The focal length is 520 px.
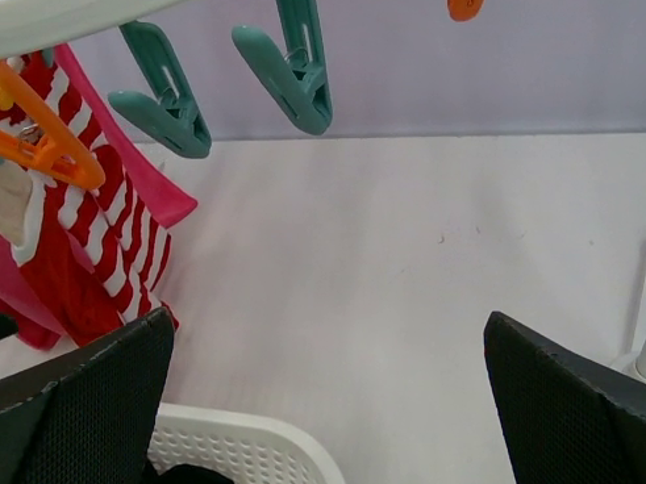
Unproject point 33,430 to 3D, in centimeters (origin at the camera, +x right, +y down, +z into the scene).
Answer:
(-4.7, 3.0, 8.2)

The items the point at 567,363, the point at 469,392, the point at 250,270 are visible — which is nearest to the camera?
the point at 567,363

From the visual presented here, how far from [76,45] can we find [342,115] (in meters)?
0.380

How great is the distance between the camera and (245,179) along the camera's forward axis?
67.8cm

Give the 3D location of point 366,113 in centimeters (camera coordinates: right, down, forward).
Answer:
(6.0, -17.6, 71.8)

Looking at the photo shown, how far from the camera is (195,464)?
372 mm

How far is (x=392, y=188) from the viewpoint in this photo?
625 millimetres

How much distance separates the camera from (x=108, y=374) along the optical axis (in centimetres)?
10.8

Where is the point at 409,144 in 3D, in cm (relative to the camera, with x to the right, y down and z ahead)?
(11.5, -12.9, 68.7)

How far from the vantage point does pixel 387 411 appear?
41.7 cm

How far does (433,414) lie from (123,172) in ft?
1.076

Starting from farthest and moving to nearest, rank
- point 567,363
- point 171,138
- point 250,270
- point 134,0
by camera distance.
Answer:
point 250,270, point 171,138, point 134,0, point 567,363

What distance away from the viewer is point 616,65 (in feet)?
2.032

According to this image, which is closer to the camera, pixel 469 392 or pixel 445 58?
pixel 469 392

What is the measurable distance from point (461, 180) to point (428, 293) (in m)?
0.183

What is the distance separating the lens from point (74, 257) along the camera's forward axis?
35.0cm

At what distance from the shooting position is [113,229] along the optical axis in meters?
0.400

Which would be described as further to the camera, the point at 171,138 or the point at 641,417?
the point at 171,138

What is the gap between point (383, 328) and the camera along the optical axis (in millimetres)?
477

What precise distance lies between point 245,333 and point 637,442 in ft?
1.454

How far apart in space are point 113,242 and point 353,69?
16.43 inches

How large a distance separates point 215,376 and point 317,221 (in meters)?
0.219

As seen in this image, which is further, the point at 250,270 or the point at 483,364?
the point at 250,270
